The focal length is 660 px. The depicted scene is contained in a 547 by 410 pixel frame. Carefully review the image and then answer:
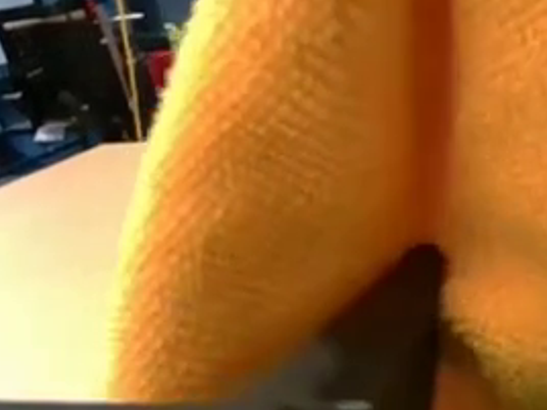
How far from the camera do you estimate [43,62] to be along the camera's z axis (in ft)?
8.01

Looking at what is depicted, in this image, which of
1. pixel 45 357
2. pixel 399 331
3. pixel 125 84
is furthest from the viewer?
pixel 125 84

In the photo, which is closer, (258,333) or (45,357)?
(258,333)

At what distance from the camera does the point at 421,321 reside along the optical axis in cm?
7.9

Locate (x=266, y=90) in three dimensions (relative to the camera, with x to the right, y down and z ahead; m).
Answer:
(-0.001, -0.013, 0.079)

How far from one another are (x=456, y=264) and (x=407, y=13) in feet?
0.11

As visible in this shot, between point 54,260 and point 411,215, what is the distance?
0.86 metres

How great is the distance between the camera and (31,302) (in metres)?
0.79

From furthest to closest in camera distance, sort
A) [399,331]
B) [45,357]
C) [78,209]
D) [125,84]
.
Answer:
[125,84] > [78,209] > [45,357] > [399,331]

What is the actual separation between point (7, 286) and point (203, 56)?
83.0 centimetres

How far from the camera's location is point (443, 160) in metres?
0.09

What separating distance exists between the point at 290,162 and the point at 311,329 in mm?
26

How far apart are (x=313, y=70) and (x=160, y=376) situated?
0.153ft

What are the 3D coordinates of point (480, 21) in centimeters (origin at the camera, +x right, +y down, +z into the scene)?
(2.3, -2.1, 7.1)

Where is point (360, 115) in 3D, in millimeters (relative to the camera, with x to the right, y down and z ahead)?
(11, -11, 81)

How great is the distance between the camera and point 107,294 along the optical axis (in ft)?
2.50

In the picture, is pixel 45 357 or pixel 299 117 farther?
pixel 45 357

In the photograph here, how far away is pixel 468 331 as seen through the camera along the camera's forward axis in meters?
0.08

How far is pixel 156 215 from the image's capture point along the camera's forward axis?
0.09m

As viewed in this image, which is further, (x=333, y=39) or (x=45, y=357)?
(x=45, y=357)

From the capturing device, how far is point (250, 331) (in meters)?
0.09

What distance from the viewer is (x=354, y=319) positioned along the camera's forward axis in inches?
3.11
